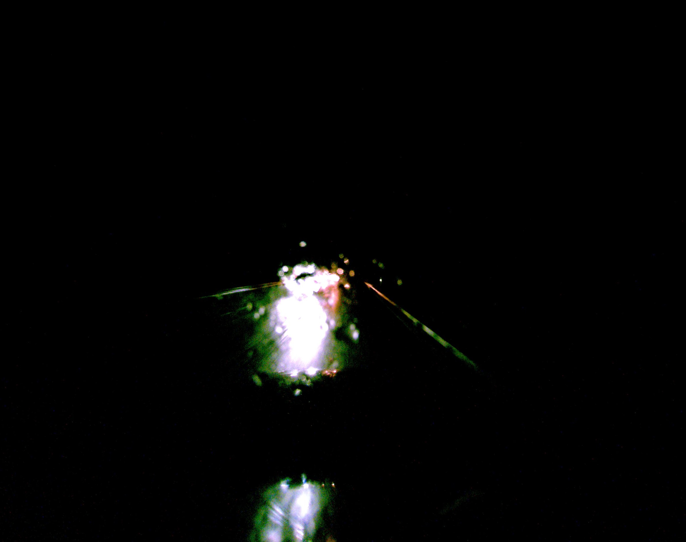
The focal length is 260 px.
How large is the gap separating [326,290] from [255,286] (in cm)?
562

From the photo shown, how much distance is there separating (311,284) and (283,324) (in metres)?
11.8

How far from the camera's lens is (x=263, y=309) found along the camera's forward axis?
1082 centimetres

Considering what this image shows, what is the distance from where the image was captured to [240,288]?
14.5 m

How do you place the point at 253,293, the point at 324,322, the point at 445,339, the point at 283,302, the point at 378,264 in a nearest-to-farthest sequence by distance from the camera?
the point at 445,339
the point at 324,322
the point at 283,302
the point at 253,293
the point at 378,264

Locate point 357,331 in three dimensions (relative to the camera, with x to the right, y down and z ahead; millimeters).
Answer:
(258, 1585, 6660)

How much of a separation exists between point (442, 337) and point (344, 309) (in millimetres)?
5329

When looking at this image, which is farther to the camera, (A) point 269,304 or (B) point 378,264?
(B) point 378,264

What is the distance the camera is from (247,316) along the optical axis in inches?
360

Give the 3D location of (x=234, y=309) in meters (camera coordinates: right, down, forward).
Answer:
(-4.77, 1.66, 10.85)

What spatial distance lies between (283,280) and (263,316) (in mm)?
15223

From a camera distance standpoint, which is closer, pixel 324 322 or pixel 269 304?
pixel 324 322

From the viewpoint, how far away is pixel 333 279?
1744 inches

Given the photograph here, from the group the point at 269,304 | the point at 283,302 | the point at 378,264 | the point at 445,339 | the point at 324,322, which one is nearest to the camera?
the point at 445,339

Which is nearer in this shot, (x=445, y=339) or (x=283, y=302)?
(x=445, y=339)

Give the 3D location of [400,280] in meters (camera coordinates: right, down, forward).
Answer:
(4.94, 1.02, 24.22)

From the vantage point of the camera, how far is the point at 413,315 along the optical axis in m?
8.26

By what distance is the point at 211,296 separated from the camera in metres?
11.1

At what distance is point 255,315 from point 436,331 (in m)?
6.20

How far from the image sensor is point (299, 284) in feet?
62.0

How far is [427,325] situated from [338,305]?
222 inches

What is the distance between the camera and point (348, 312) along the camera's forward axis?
9.62m

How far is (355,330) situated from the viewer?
6.74 m
